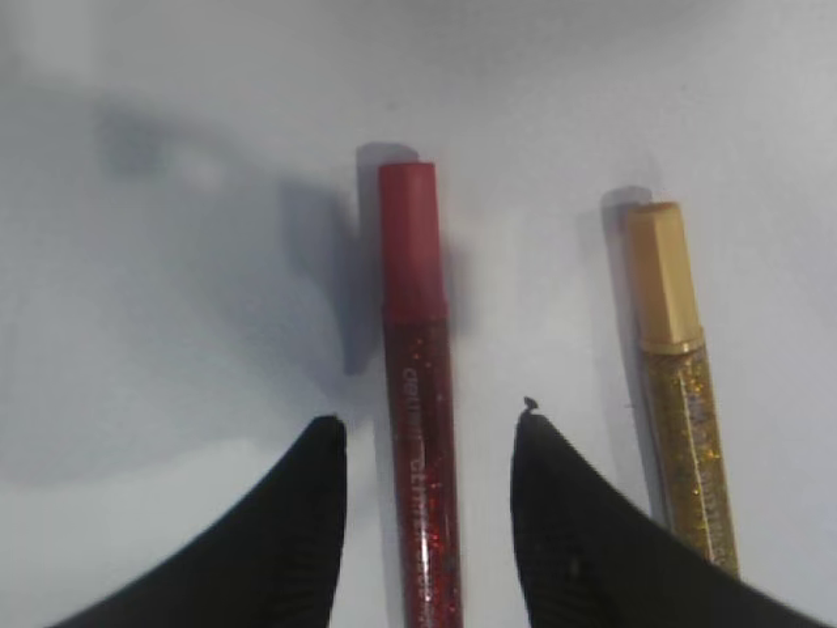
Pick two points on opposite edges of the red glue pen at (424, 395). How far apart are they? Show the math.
Actual size ~ 1.3 cm
Edge pixels: (389, 397), (450, 394)
Size in the image = sqrt((450 - 389)**2 + (397 - 394)**2) = 61 px
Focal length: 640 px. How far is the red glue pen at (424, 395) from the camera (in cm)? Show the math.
Depth = focal length * actual size / size in the image = 640 * 1.3 / 61 = 13.6 cm
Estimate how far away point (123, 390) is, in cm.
13.3
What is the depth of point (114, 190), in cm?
12.5
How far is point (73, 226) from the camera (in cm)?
12.5
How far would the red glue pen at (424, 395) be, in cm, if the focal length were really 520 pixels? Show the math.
Depth = focal length * actual size / size in the image = 520 * 1.3 / 61 = 11.1 cm
